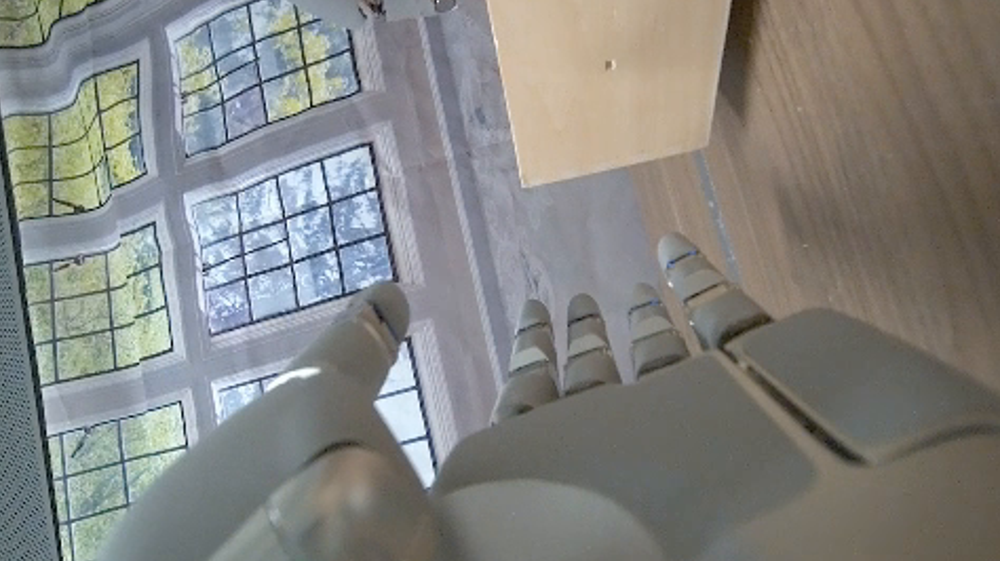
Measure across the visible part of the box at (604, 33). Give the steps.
True size ≈ 9.0 cm
Edges: (492, 33), (726, 33)
Size in the image = 726 - 492 = 234 px
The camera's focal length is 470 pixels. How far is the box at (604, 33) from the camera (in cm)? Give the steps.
Depth = focal length · true size / size in the image = 470 · 9.0 / 234 = 18.1 cm
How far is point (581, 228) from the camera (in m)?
0.563
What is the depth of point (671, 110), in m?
0.201
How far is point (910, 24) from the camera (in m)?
0.117
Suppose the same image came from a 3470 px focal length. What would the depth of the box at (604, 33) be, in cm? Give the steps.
Depth = focal length · true size / size in the image = 3470 · 9.0 / 234 = 133.5 cm
